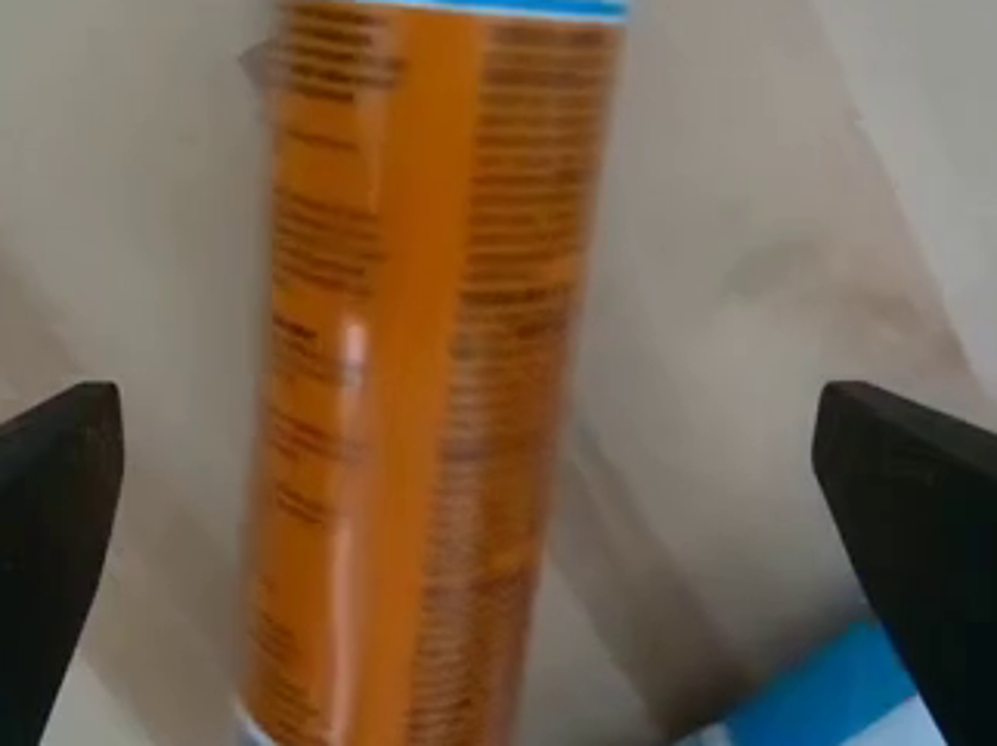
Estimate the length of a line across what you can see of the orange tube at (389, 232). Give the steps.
Real size ≈ 4.4 cm
Edge pixels: (270, 222), (582, 250)
Size in the image = sqrt((582 - 270)^2 + (250 - 222)^2) = 313 px
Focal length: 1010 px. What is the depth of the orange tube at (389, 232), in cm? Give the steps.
Depth = focal length * real size / size in the image = 1010 * 4.4 / 313 = 14.2 cm
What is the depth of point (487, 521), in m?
0.146
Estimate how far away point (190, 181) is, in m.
0.175
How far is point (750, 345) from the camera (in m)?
0.188
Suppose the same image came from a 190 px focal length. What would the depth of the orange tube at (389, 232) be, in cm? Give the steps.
Depth = focal length * real size / size in the image = 190 * 4.4 / 313 = 2.7 cm
